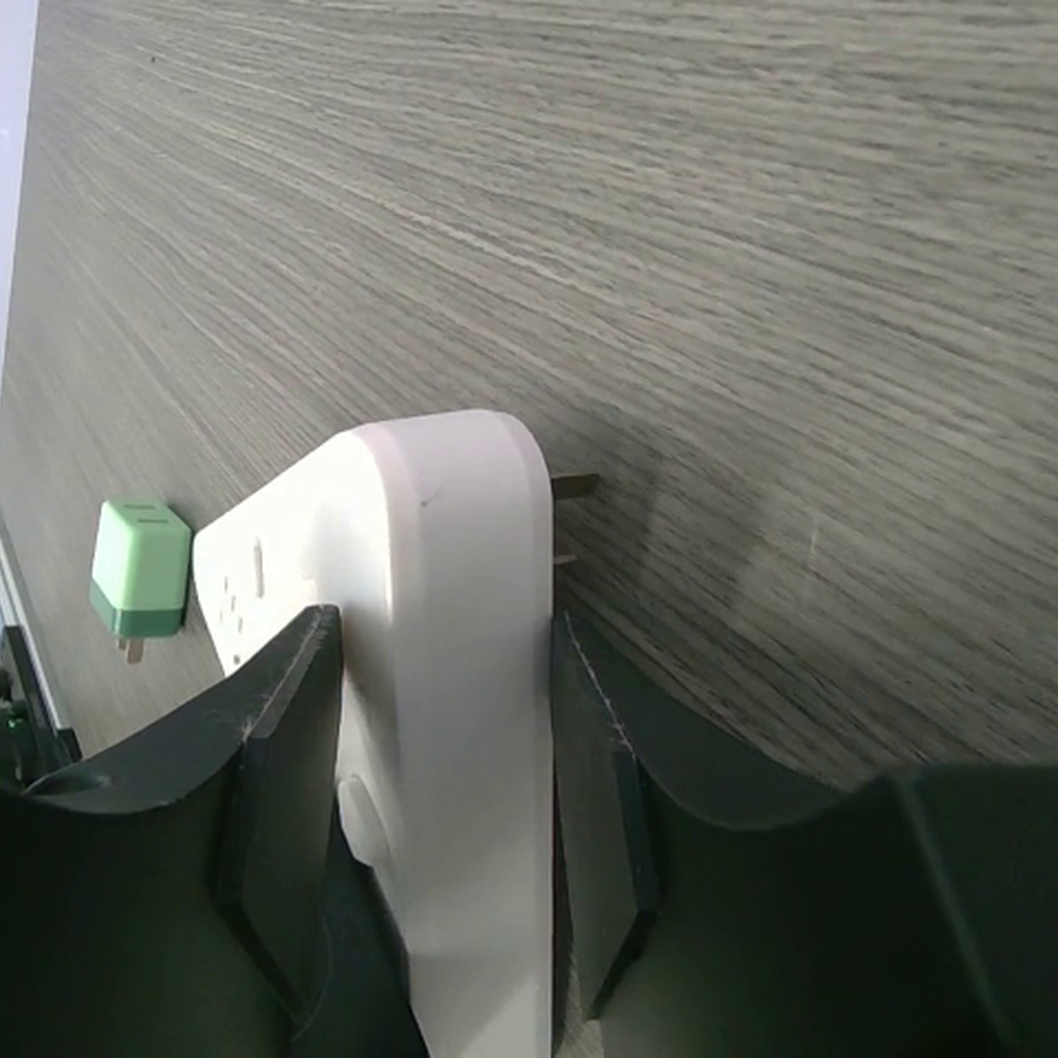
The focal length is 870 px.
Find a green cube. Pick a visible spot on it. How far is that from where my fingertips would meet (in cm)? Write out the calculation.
Where the fingertips would meet: at (449, 632), depth ~ 14.9 cm
Green cube: at (137, 571), depth ~ 31.7 cm
Ahead = object depth - fingertip depth = 31.7 - 14.9 = 16.8 cm
Right of the fingertips ~ -11.8 cm
Down from the fingertips ~ -0.2 cm
Total distance = sqrt(ahead**2 + right**2 + down**2) = sqrt(16.8**2 + (-11.8)**2 + (-0.2)**2) = 20.5 cm
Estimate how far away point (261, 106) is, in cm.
28.0
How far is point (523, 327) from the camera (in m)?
0.178
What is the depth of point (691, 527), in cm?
14.5
